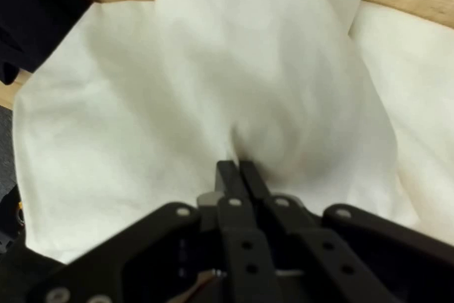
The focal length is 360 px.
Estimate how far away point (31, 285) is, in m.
2.008
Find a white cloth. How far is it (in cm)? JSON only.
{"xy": [204, 76], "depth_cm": 18.3}
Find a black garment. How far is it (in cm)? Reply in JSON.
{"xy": [6, 12], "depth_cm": 25.7}
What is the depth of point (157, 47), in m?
0.201
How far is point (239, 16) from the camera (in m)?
0.180
